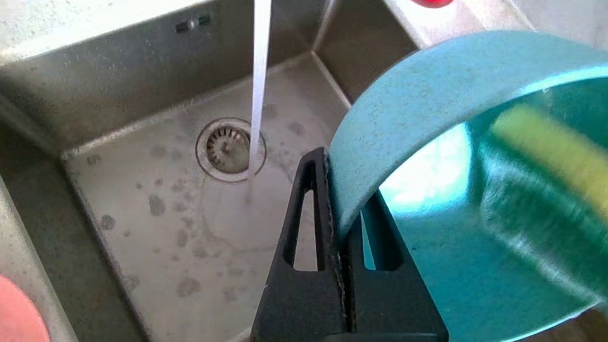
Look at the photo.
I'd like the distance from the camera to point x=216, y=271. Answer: 54.1 centimeters from the camera.
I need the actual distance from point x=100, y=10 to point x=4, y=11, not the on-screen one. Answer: I get 9.3 centimeters.
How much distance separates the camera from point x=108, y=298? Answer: Maybe 43.6 centimeters.
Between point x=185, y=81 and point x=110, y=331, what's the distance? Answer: Estimated: 36.6 centimeters.
